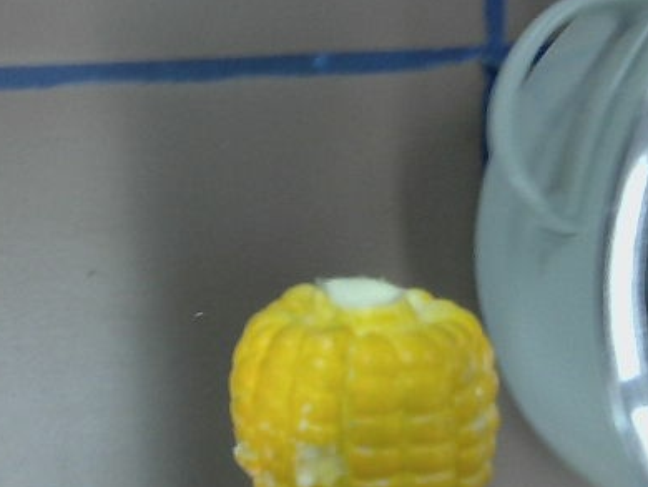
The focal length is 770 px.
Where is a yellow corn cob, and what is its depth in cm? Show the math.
Pixel: (364, 384)
Opposite edges: (238, 460), (489, 460)
Apparent size = 489 - 238 = 251 px
True size ≈ 4.2 cm
Distance from the camera = focal length × true size / apparent size = 770 × 4.2 / 251 = 12.9 cm
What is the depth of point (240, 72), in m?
0.340
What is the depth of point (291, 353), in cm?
12.5
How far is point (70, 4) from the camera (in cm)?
33.2
